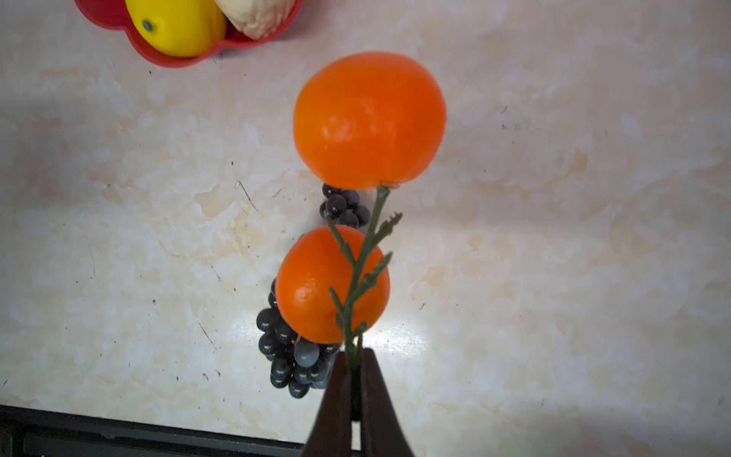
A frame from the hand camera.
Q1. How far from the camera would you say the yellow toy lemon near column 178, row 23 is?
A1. 19.6 centimeters

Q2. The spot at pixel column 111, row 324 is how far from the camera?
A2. 27.3 centimeters

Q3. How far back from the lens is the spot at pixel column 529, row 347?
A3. 23.4 centimeters

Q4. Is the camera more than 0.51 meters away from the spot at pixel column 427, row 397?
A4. Nope

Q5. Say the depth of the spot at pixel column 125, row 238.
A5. 27.2 centimeters

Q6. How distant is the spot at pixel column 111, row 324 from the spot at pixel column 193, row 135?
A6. 20.7 centimeters

